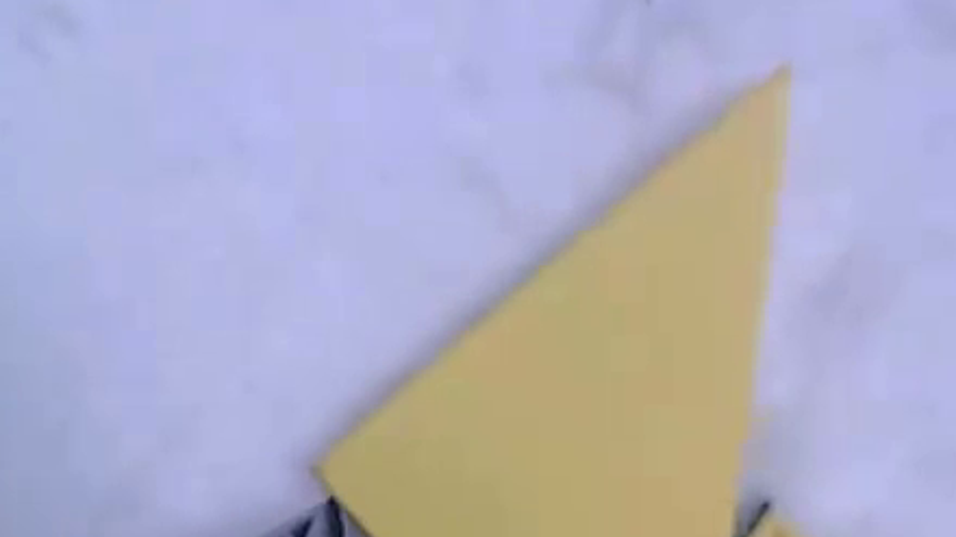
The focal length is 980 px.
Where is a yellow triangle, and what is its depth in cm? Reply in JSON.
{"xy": [546, 479], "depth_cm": 11.5}
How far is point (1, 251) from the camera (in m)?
0.123
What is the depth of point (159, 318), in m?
0.122
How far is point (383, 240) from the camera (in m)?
0.116
